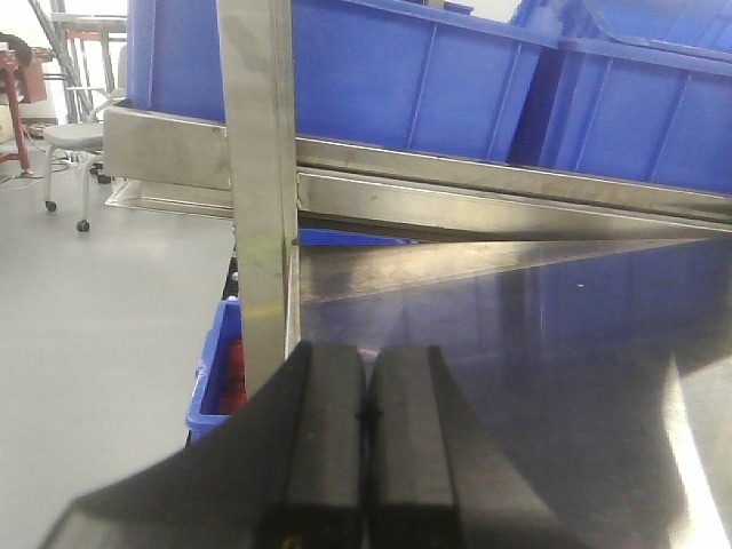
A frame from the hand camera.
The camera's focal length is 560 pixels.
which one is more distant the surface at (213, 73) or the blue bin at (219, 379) Looks like the blue bin at (219, 379).
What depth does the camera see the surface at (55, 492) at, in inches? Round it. It's 50 inches away.
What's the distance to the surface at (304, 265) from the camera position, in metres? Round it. Depth: 0.51 metres.
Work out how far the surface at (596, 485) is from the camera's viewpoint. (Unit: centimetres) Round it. Roughly 29 centimetres from the viewpoint.
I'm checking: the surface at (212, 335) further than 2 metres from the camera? nope
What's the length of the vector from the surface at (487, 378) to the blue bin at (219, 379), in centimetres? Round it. About 61 centimetres apart.
